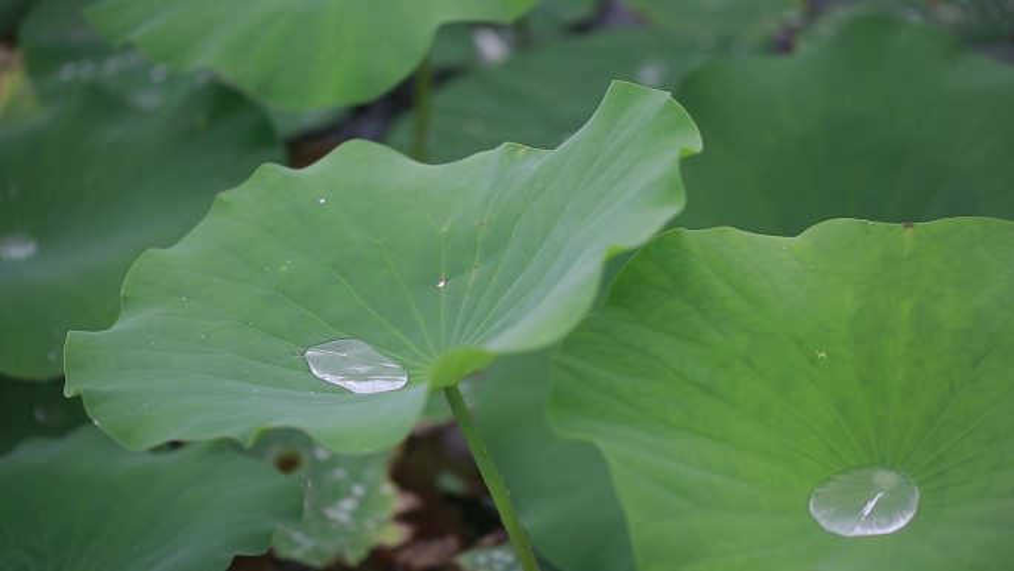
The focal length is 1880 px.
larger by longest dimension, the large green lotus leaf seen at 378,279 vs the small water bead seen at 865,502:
large green lotus leaf
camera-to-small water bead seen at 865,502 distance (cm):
97
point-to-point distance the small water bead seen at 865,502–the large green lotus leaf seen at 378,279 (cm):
30
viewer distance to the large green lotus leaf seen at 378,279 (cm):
108
